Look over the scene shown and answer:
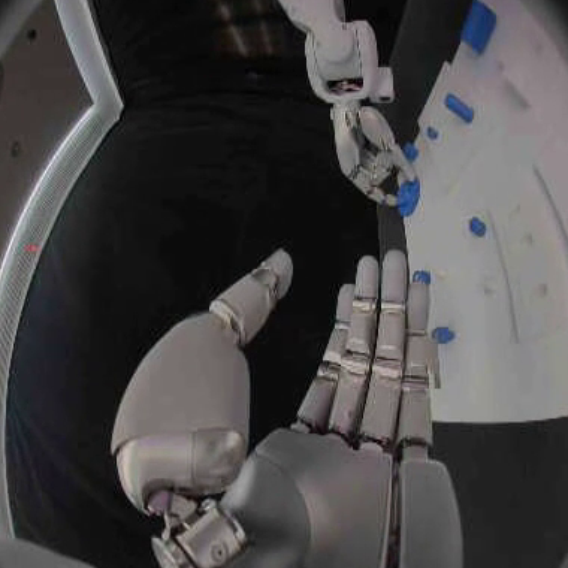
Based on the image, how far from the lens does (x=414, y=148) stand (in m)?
0.293

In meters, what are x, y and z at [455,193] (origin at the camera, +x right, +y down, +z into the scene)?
(0.215, -0.099, 0.199)

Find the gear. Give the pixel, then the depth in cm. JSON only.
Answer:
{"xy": [408, 196], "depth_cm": 31.0}

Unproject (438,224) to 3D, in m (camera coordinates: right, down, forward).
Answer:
(0.214, -0.072, 0.235)

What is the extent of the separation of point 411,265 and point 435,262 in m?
0.064

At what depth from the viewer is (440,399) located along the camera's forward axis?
190 millimetres

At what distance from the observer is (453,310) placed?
193mm

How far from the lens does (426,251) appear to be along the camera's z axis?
263mm

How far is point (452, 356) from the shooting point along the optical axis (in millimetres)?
184

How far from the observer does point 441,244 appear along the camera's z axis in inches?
8.96

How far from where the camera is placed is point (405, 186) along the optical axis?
0.317 meters

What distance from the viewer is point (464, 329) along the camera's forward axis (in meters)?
0.171
